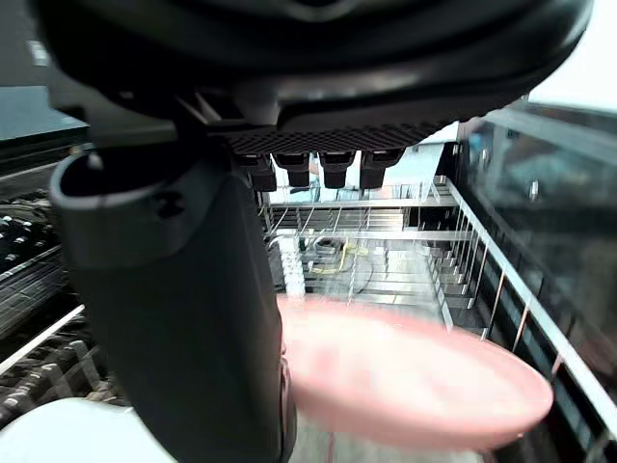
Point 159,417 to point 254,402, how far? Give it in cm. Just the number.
2.0
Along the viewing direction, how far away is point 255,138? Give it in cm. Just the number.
6.5
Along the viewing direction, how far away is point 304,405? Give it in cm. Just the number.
11.4
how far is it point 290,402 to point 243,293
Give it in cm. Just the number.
6.1
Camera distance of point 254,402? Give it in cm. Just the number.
6.9
